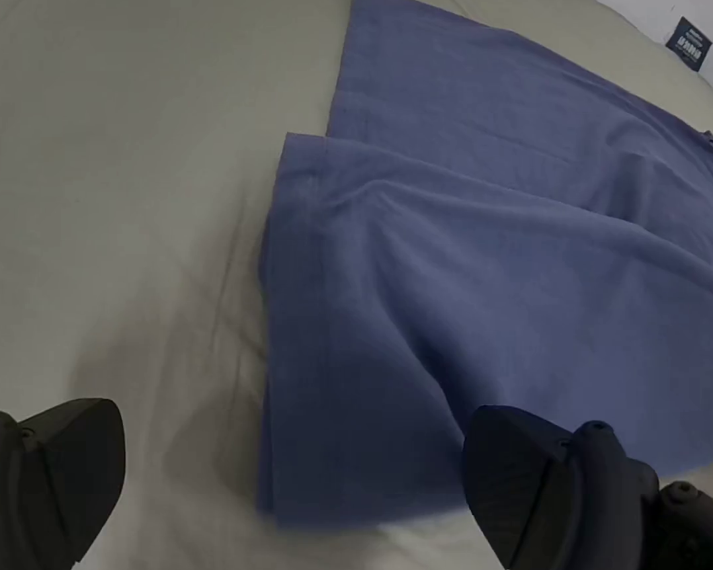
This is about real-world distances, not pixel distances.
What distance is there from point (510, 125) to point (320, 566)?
0.251 meters

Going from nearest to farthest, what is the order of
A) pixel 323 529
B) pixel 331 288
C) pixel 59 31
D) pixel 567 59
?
pixel 323 529 < pixel 331 288 < pixel 59 31 < pixel 567 59

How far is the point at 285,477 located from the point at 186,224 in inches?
4.05

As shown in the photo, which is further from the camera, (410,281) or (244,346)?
(410,281)

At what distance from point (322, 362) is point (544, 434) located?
0.076 m

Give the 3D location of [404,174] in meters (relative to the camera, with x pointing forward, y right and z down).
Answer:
(0.169, 0.023, -0.051)

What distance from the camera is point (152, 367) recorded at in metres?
0.115

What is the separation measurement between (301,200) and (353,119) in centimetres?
6.5

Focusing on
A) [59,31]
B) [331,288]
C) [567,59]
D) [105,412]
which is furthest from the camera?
[567,59]

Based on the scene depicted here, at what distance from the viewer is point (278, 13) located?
0.222 meters

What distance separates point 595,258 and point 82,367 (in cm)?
24.2

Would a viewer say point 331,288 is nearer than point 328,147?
Yes

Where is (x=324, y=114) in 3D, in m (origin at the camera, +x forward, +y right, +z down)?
(0.182, -0.015, -0.089)

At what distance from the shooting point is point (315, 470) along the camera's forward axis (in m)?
0.114

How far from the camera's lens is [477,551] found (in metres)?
0.114

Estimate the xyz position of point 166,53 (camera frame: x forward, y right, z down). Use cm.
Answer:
(18.0, -11.4, -14.3)

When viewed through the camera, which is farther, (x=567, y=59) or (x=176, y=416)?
(x=567, y=59)

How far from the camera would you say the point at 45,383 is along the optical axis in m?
0.100

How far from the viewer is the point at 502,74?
248 millimetres

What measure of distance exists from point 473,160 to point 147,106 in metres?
0.179

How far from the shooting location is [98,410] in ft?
0.255

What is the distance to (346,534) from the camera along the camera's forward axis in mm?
109

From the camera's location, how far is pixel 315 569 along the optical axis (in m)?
0.102
